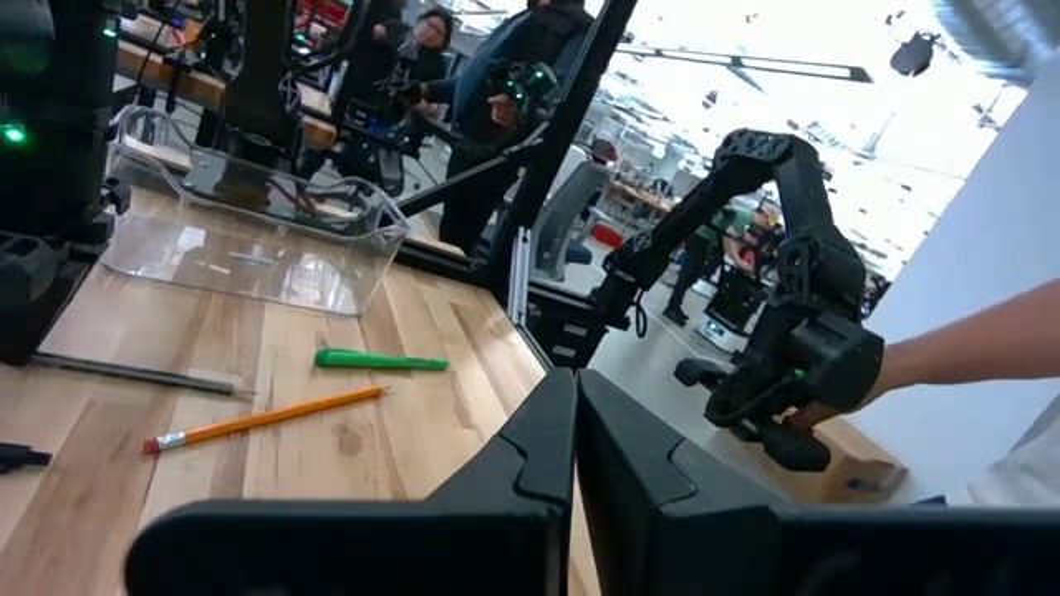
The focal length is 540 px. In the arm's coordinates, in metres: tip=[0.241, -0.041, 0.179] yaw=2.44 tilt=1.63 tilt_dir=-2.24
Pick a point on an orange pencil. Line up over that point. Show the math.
Orange pencil: pixel (196, 436)
Where the gripper would land: below the picture
Error right in the picture ≈ -0.148 m
Error up in the picture ≈ 0.184 m
Picture right, in the arm's axes = (cos(yaw), sin(yaw)) = (cos(2.44), sin(2.44)) = (-0.764, 0.645)
Picture up, in the arm's axes = (-sin(yaw), cos(yaw)) = (-0.645, -0.764)
Move = error right × picture right + error up × picture up = -0.148 × (-0.764, 0.645) + 0.184 × (-0.645, -0.764) = (-0.006, -0.236) m
New position = tip + move = (0.241, -0.041) + (-0.006, -0.236) = (0.235, -0.277) m
Length of the move = √((-0.006)² + (-0.236)²) = 0.236 m
Lined up before moving (within 0.02 m)? 0.236 ≥ 0.02, so no
